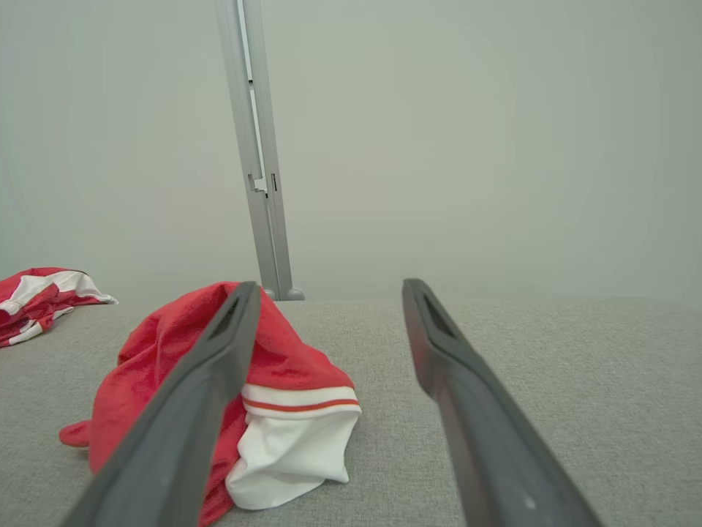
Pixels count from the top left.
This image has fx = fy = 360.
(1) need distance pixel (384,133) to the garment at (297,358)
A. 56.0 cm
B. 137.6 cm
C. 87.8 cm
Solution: A
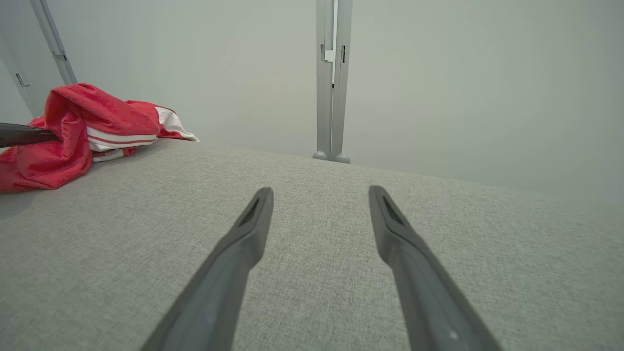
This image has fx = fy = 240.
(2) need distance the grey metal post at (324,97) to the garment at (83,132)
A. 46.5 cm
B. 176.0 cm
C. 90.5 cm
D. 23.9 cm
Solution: A
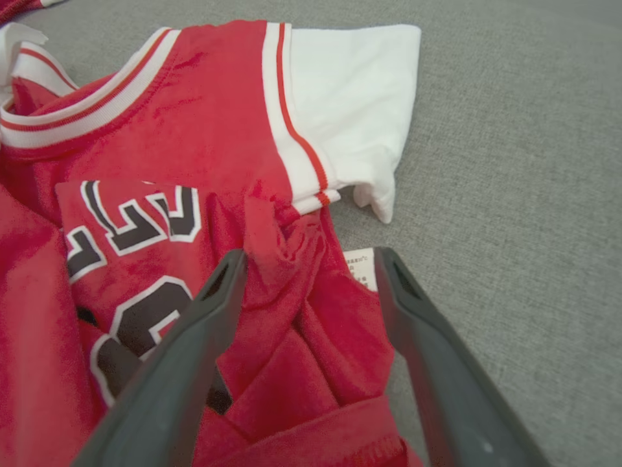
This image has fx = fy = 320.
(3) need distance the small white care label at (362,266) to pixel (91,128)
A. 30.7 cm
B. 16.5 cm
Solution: B
